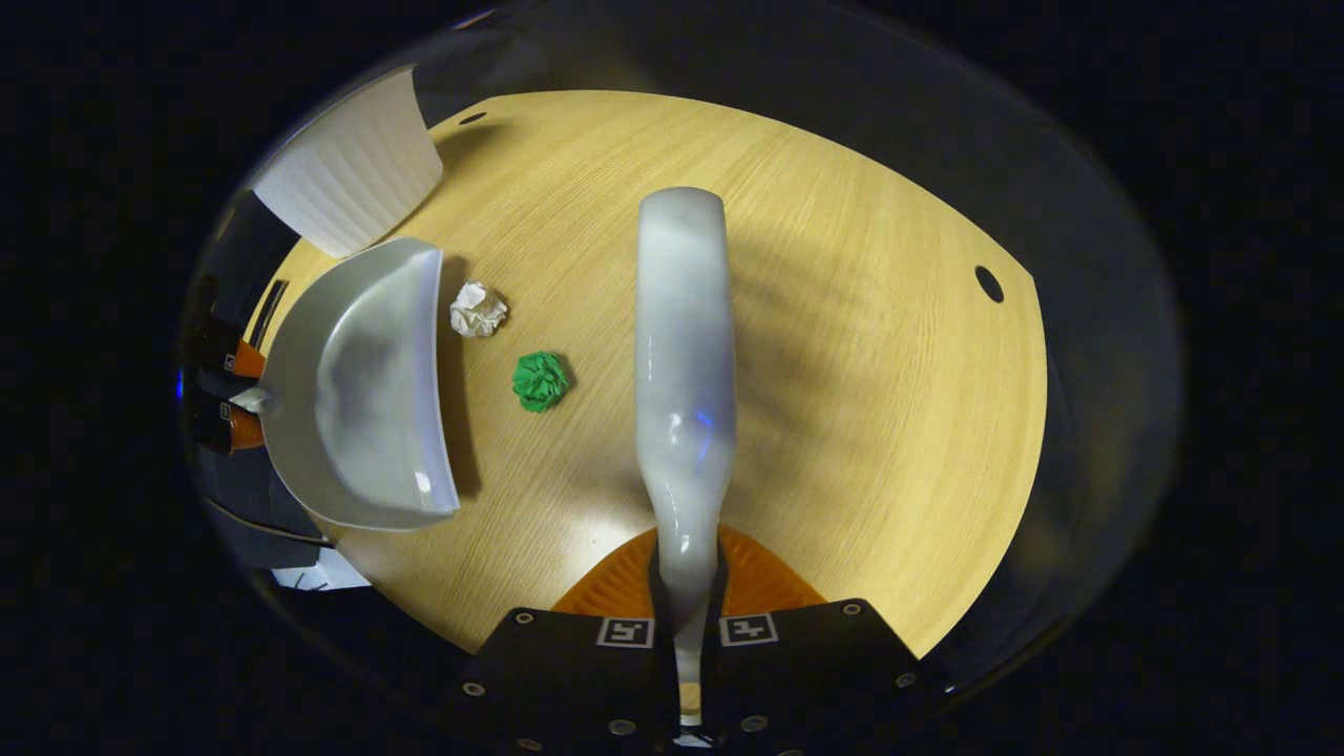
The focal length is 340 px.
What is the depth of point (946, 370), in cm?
19.0
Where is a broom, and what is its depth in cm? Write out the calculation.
Pixel: (683, 347)
Edges: (637, 455), (733, 455)
Apparent span = 733 - 637 = 96 px
Real span ≈ 3.0 cm
Depth = focal length × real span / apparent span = 340 × 3.0 / 96 = 10.6 cm
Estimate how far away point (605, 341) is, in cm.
19.6
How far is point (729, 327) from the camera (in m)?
0.104
